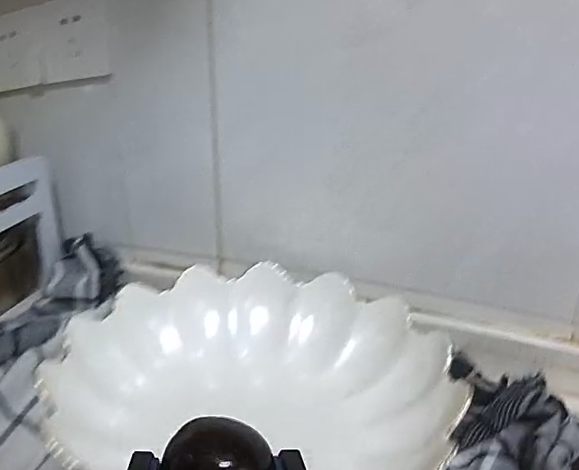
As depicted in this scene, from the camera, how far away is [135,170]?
49.7 centimetres

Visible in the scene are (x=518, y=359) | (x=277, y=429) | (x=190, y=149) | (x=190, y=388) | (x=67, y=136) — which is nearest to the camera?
(x=277, y=429)

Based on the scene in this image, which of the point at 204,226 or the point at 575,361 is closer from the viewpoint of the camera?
the point at 575,361

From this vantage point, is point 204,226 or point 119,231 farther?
point 119,231

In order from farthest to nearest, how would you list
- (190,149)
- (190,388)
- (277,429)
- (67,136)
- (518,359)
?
(67,136), (190,149), (518,359), (190,388), (277,429)

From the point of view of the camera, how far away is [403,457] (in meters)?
0.301

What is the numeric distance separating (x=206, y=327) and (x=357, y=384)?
138 millimetres

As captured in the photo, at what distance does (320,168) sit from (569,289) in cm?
24.4

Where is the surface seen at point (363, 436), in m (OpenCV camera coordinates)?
(0.056, 0.141, 0.339)

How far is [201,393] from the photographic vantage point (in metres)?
0.379

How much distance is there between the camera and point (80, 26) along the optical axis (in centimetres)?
45.3

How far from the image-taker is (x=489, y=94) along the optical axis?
0.373 metres

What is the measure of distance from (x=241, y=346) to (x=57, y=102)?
32.7 centimetres

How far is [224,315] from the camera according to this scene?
17.16 inches

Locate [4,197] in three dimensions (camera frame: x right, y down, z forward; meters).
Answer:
(-0.283, -0.048, 0.454)

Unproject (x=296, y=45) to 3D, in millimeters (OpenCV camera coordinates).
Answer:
(10, -160, 408)

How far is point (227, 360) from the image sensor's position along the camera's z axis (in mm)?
415

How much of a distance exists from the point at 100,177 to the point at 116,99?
0.090 m

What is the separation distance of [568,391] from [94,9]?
0.576 metres

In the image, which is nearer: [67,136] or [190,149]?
[190,149]

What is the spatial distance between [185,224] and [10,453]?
276 millimetres

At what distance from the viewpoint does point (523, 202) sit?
1.284 ft

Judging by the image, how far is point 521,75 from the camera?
35.9 centimetres
